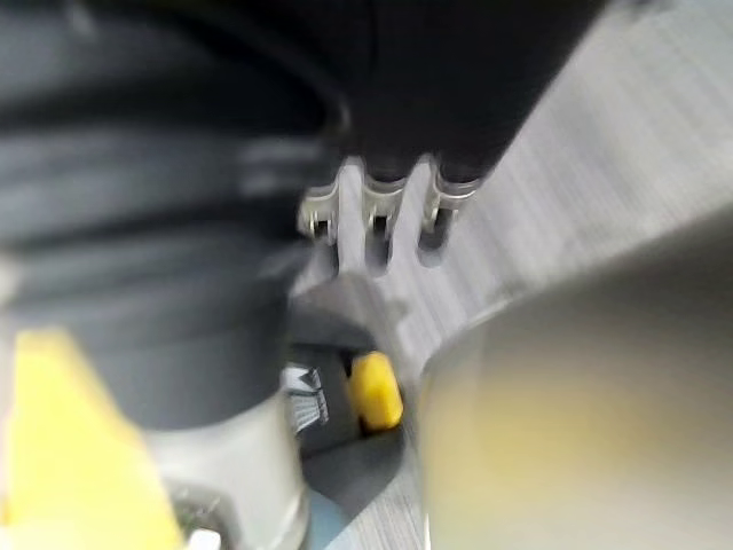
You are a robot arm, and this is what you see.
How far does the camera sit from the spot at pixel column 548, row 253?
Somewhere near 50.2 centimetres.

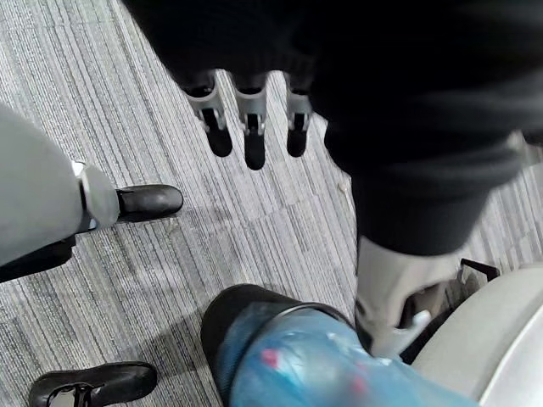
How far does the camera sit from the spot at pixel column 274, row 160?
Somewhere near 60.8 centimetres.

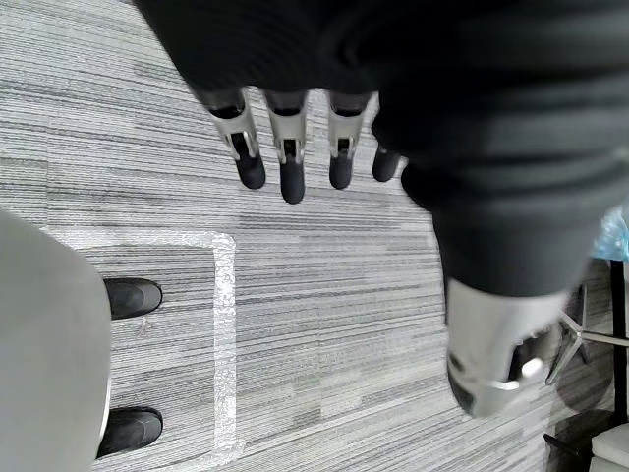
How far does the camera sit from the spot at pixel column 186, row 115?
Somewhere near 56.4 centimetres.

